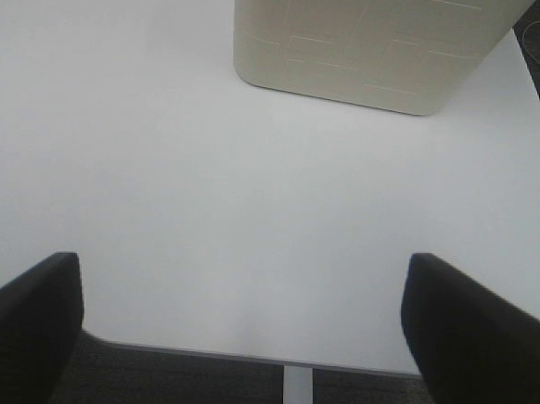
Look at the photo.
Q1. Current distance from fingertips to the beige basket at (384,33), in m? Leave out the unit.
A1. 0.291

